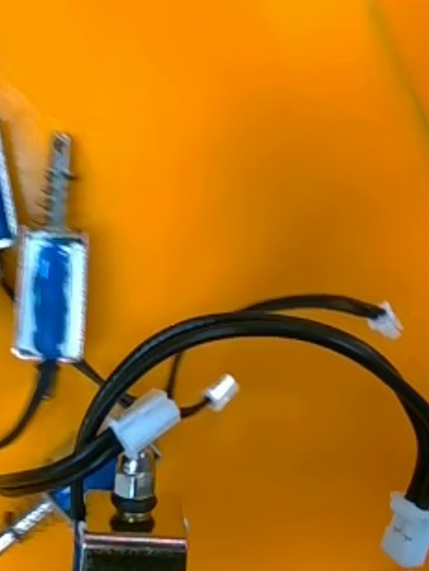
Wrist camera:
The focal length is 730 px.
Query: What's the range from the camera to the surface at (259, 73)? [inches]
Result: The distance between the lens and the surface at (259, 73) is 7.3 inches.
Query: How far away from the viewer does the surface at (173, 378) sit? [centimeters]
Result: The surface at (173, 378) appears at a camera distance of 18.9 centimeters.
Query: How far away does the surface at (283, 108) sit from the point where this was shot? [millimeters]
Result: Relative to the camera, the surface at (283, 108) sits at a depth of 188 millimeters.
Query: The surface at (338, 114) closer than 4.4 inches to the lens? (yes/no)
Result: no
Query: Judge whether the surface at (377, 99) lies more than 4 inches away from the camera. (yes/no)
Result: yes
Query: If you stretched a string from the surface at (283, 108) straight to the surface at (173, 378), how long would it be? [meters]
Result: The distance of the surface at (283, 108) from the surface at (173, 378) is about 0.074 meters.
